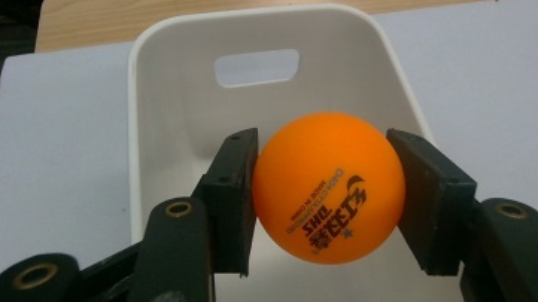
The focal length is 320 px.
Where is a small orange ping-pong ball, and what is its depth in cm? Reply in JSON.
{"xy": [330, 179], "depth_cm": 8.1}
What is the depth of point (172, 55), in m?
0.138
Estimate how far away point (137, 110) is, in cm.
10.8
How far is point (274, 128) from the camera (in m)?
0.195
